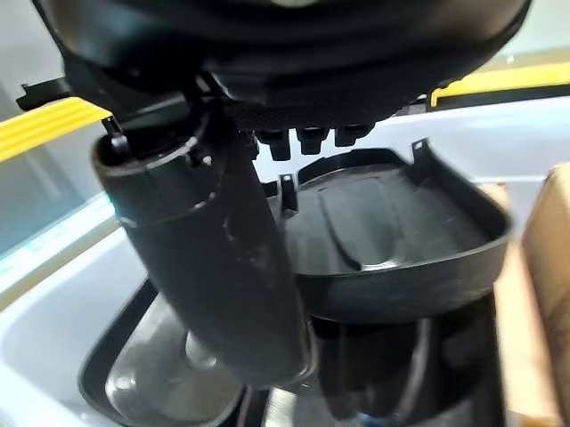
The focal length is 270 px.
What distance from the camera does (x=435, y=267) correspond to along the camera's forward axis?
0.131 meters

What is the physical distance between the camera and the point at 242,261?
0.065m

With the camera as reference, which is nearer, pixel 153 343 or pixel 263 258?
pixel 263 258

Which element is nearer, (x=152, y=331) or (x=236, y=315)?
(x=236, y=315)

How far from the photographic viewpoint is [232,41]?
0.045m

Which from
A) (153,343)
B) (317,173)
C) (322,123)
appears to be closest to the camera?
(322,123)

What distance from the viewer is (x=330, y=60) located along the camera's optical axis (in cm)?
4.7

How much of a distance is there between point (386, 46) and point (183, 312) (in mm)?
73

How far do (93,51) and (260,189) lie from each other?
4.1 cm

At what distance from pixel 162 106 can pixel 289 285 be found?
5.5 cm

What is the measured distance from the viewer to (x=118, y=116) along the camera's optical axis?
0.052 meters

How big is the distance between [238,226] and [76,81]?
0.138 ft

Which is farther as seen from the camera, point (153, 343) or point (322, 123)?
point (153, 343)

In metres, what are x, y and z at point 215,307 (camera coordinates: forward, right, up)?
(0.069, -0.018, -0.022)

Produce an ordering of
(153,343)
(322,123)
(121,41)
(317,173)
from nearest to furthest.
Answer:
(121,41) → (322,123) → (153,343) → (317,173)

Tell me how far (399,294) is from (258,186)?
0.344 feet

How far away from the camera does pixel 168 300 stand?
0.228 ft

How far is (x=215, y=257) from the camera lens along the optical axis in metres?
0.062

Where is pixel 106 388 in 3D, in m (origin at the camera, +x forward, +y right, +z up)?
(0.199, -0.132, -0.124)

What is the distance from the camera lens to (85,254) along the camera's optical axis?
0.228 m

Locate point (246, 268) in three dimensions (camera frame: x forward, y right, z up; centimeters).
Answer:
(6.6, -0.9, -1.2)

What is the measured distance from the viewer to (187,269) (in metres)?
0.062

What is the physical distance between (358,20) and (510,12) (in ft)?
0.090
